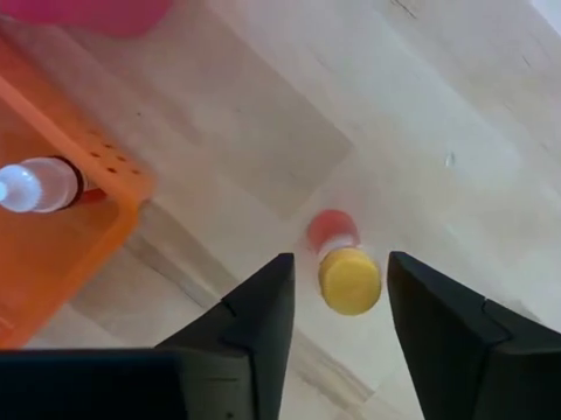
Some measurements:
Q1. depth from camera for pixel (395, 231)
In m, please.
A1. 0.157 meters

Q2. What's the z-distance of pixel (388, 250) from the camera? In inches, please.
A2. 6.3 inches

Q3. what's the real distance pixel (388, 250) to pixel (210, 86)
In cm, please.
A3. 9.9 centimeters

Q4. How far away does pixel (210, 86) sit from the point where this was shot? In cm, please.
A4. 15.3 centimeters

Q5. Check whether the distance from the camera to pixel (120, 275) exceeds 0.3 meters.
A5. no

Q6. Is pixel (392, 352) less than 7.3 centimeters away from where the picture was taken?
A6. no

